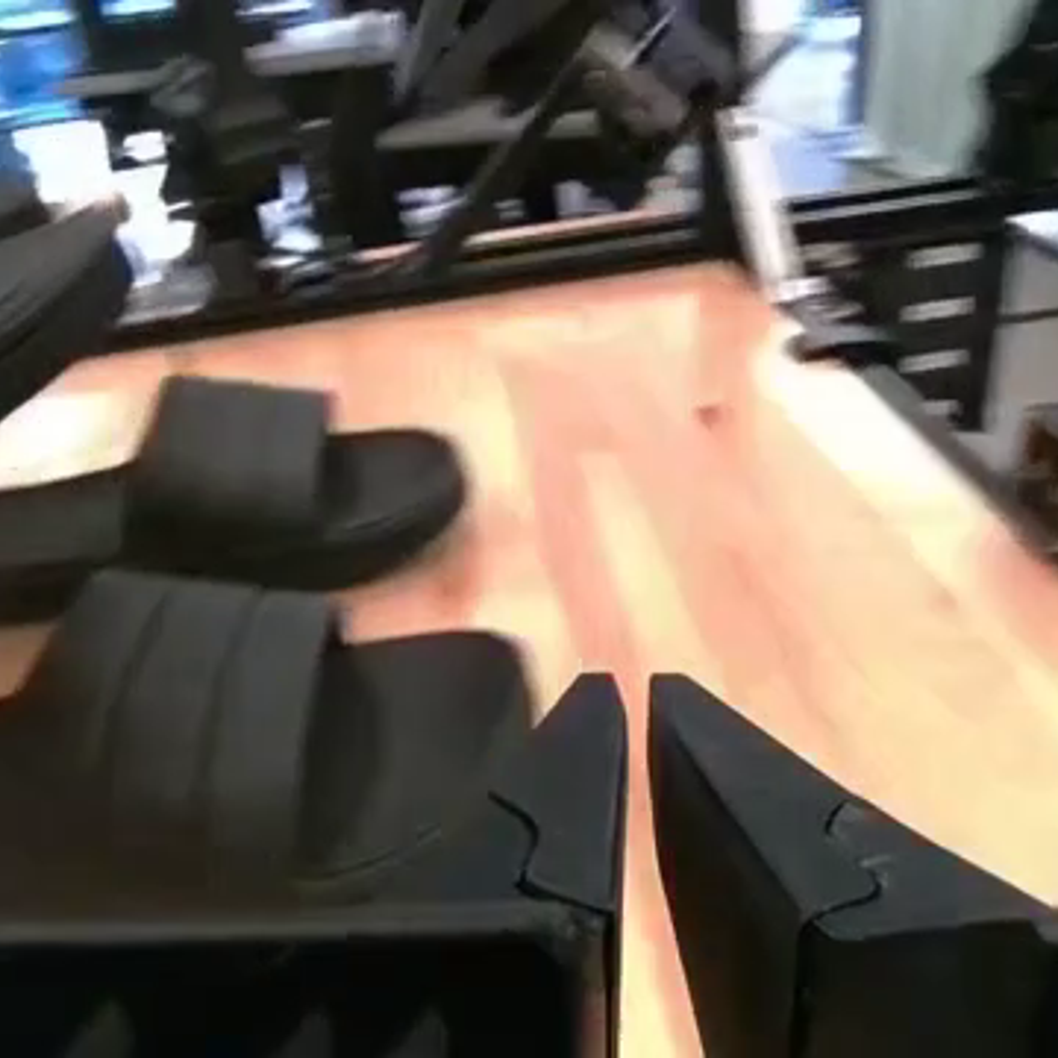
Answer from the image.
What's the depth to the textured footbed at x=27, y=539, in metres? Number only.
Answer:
0.42
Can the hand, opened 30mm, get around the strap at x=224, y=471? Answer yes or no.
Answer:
no
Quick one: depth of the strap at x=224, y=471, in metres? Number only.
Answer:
0.40
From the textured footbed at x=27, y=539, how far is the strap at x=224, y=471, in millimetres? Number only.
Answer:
101
